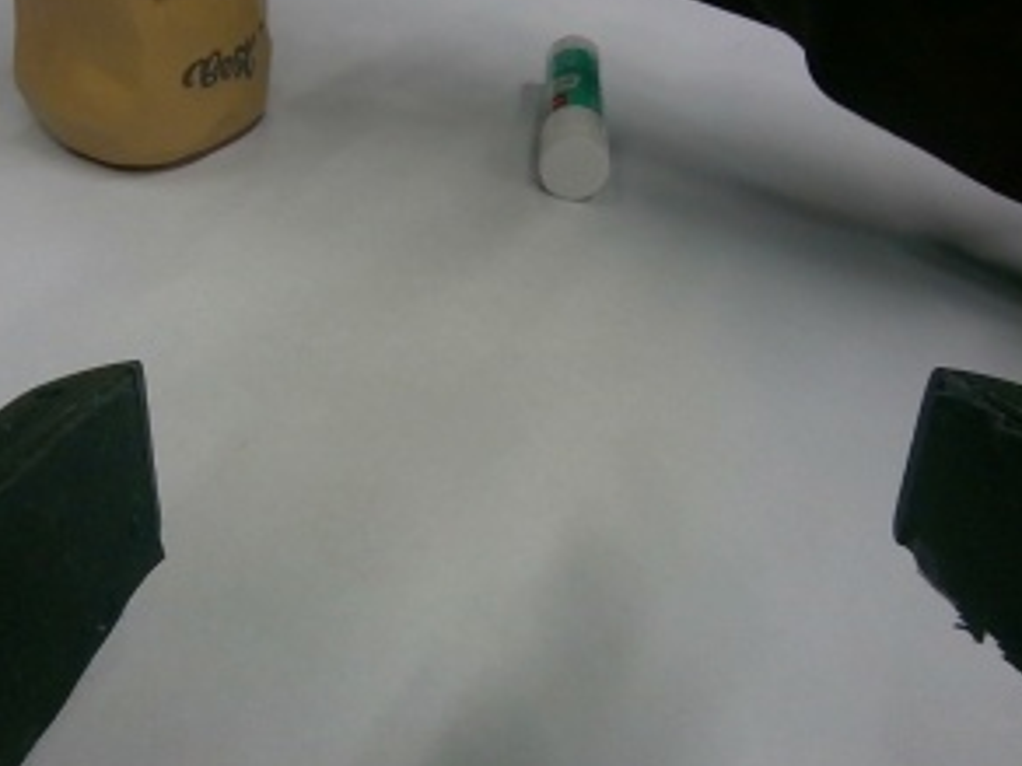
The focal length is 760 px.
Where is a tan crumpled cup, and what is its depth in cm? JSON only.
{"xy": [145, 50], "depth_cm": 22.6}
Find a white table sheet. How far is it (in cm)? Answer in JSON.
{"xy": [414, 379], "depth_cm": 21.0}
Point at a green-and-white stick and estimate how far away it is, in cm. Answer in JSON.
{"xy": [572, 113], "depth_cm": 28.5}
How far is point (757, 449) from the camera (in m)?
0.21
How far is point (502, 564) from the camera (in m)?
0.17
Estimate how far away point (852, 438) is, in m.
0.23
